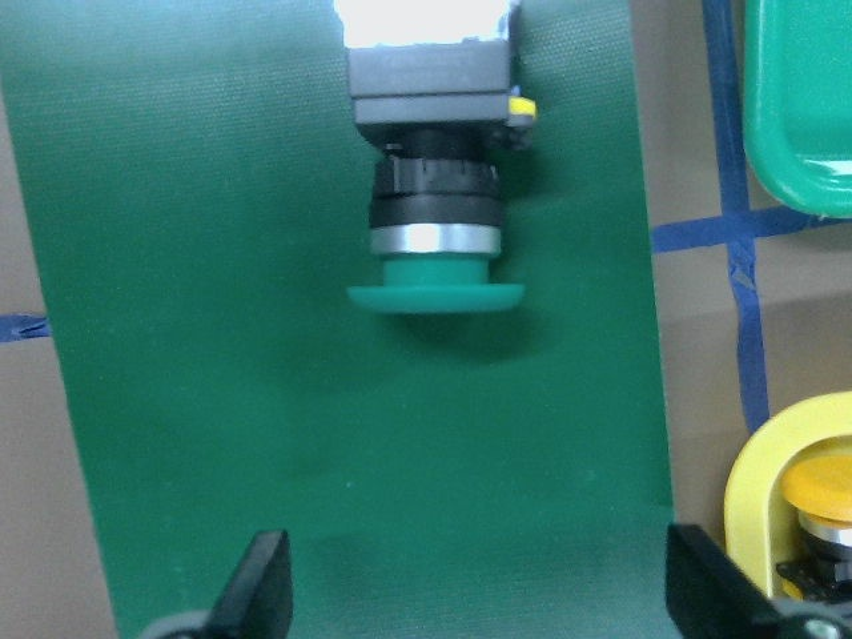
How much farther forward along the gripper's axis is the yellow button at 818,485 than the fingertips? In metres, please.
0.047
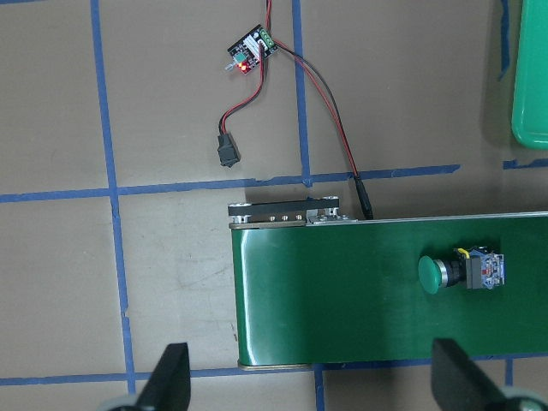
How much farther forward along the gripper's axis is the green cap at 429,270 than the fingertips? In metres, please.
0.244
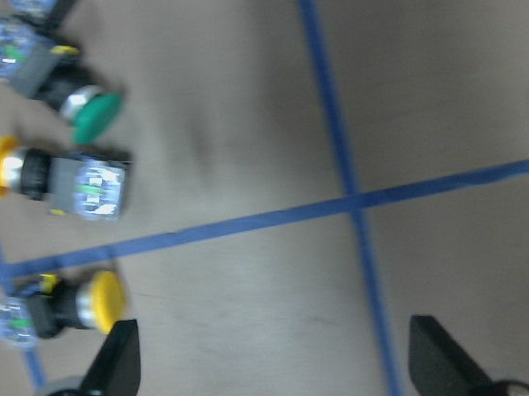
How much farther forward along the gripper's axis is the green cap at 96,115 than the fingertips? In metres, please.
0.096
